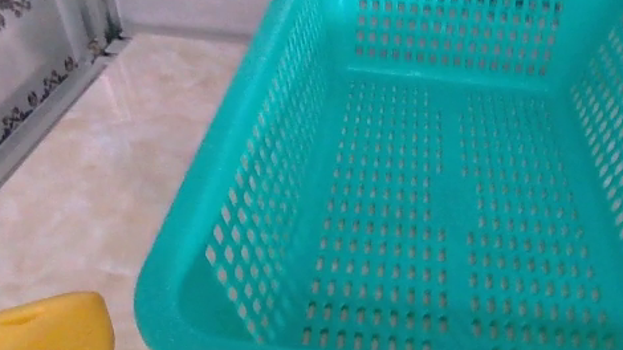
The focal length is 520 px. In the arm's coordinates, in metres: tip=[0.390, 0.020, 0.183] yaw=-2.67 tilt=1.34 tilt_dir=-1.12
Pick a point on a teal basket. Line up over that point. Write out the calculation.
Teal basket: pixel (468, 154)
Spot straight below the gripper: below the image
Error right in the image ≈ 0.086 m
Error up in the image ≈ 0.236 m
Image right, in the arm's axes = (cos(yaw), sin(yaw)) = (cos(-2.67), sin(-2.67)) = (-0.891, -0.454)
Image up, in the arm's axes = (-sin(yaw), cos(yaw)) = (0.454, -0.891)
Move = error right · image right + error up · image up = 0.086 · (-0.891, -0.454) + 0.236 · (0.454, -0.891) = (0.031, -0.249) m
Target = tip + move = (0.390, 0.020) + (0.031, -0.249) = (0.421, -0.229) m
Length of the move = √(0.031² + (-0.249)²) = 0.251 m
Already lined up (within 0.02 m)? 0.251 ≥ 0.02, so no
